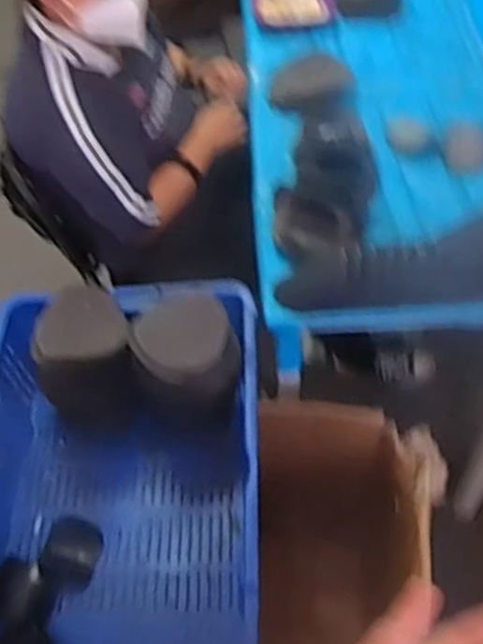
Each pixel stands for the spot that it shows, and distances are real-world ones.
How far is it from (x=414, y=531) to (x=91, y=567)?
1.734 ft

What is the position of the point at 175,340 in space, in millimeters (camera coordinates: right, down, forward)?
(-102, 28, 1105)

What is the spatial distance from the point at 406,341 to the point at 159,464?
1038mm

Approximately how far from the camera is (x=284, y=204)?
1.271 m

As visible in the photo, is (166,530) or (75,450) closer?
(166,530)

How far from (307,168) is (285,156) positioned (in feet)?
0.211

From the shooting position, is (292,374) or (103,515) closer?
(103,515)

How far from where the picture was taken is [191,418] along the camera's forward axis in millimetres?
1232

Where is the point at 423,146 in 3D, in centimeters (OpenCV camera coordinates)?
(34.9, -33.6, 139.1)

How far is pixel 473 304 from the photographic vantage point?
3.764 ft

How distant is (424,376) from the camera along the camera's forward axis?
198.4cm

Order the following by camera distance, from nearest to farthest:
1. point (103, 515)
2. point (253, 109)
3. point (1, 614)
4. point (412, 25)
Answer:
point (1, 614), point (103, 515), point (253, 109), point (412, 25)

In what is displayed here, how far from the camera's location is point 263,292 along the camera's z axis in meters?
1.228

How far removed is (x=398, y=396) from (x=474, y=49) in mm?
891

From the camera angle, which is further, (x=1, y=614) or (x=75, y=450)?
(x=75, y=450)

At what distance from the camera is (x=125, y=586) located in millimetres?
1092

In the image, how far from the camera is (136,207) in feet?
4.518

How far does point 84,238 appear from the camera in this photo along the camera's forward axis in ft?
5.021

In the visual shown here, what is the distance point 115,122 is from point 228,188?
0.914 feet

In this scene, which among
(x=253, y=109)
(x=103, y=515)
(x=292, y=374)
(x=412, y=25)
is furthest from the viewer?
(x=412, y=25)

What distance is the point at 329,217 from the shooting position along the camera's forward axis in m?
1.256

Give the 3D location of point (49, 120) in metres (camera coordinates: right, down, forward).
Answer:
(-0.376, -0.394, 1.396)

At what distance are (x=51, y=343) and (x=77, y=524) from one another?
32.3 centimetres
